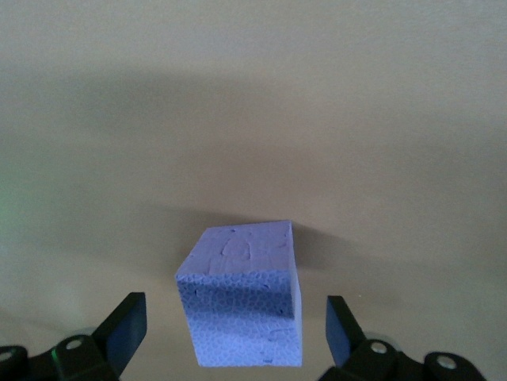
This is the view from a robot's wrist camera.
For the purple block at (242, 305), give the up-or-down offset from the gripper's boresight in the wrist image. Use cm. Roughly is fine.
1cm up.
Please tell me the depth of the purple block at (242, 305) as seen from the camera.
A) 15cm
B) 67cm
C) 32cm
A)
